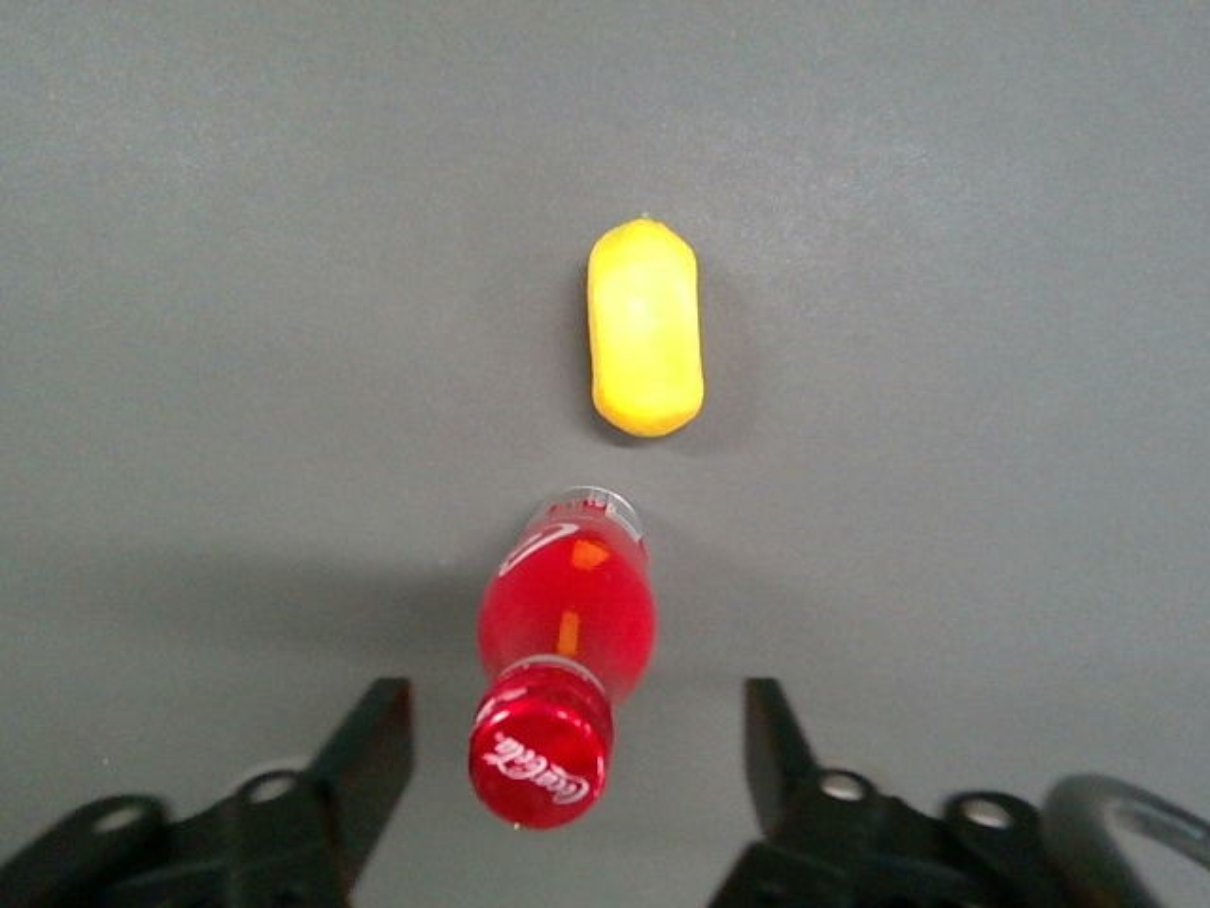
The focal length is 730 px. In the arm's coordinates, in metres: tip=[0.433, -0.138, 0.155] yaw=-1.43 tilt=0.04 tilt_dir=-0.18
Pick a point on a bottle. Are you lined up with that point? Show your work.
Bottle: pixel (570, 606)
Where the gripper would land: (568, 705)
Offset right in the picture: about -0.001 m
Offset up in the picture: about 0.014 m
Picture right, in the arm's axes = (cos(yaw), sin(yaw)) = (cos(-1.43), sin(-1.43)) = (0.140, -0.990)
Picture up, in the arm's axes = (-sin(yaw), cos(yaw)) = (0.990, 0.140)
Move = offset right * picture right + offset up * picture up = -0.001 * (0.140, -0.990) + 0.014 * (0.990, 0.140) = (0.014, 0.003) m
Goal = tip + move = (0.433, -0.138) + (0.014, 0.003) = (0.447, -0.135) m
Length of the move = sqrt(0.014^2 + 0.003^2) = 0.014 m
Lined up (within 0.02 m)? 0.014 < 0.02, so yes
